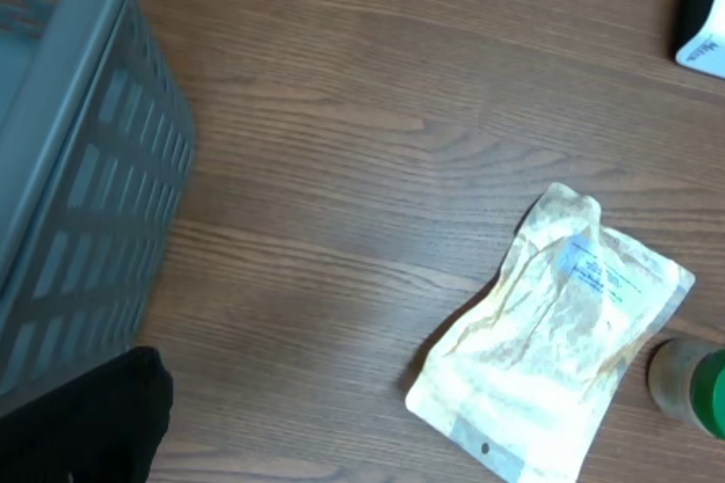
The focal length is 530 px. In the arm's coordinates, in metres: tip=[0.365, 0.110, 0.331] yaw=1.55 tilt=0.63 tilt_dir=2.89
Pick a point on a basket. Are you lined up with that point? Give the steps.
Basket: at (51, 123)
Where the gripper would land if lowered straight down: (355, 298)
Error right in the image ≈ -0.102 m
Error up in the image ≈ 0.062 m
Image right, in the arm's axes = (cos(yaw), sin(yaw)) = (cos(1.55), sin(1.55)) = (0.021, 1.000)
Image up, in the arm's axes = (-sin(yaw), cos(yaw)) = (-1.000, 0.021)
Move = error right × image right + error up × image up = -0.102 × (0.021, 1.000) + 0.062 × (-1.000, 0.021) = (-0.064, -0.101) m
New position = tip + move = (0.365, 0.110) + (-0.064, -0.101) = (0.301, 0.009) m
Length of the move = √((-0.064)² + (-0.101)²) = 0.120 m
Lined up (within 0.02 m)? 0.120 ≥ 0.02, so no
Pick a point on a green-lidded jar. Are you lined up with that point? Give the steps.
Green-lidded jar: at (696, 367)
Where the gripper would land if lowered straight down: (355, 298)
Error right in the image ≈ 0.245 m
Error up in the image ≈ -0.046 m
Image right, in the arm's axes = (cos(yaw), sin(yaw)) = (cos(1.55), sin(1.55)) = (0.021, 1.000)
Image up, in the arm's axes = (-sin(yaw), cos(yaw)) = (-1.000, 0.021)
Move = error right × image right + error up × image up = 0.245 × (0.021, 1.000) + (-0.046) × (-1.000, 0.021) = (0.051, 0.244) m
New position = tip + move = (0.365, 0.110) + (0.051, 0.244) = (0.416, 0.354) m
Length of the move = √(0.051² + 0.244²) = 0.249 m
Lined up (within 0.02 m)? 0.249 ≥ 0.02, so no
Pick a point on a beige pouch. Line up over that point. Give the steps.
Beige pouch: at (526, 366)
Where the gripper would land if lowered straight down: (355, 298)
Error right in the image ≈ 0.133 m
Error up in the image ≈ -0.050 m
Image right, in the arm's axes = (cos(yaw), sin(yaw)) = (cos(1.55), sin(1.55)) = (0.021, 1.000)
Image up, in the arm's axes = (-sin(yaw), cos(yaw)) = (-1.000, 0.021)
Move = error right × image right + error up × image up = 0.133 × (0.021, 1.000) + (-0.050) × (-1.000, 0.021) = (0.053, 0.132) m
New position = tip + move = (0.365, 0.110) + (0.053, 0.132) = (0.418, 0.242) m
Length of the move = √(0.053² + 0.132²) = 0.142 m
Lined up already (within 0.02 m)? 0.142 ≥ 0.02, so no
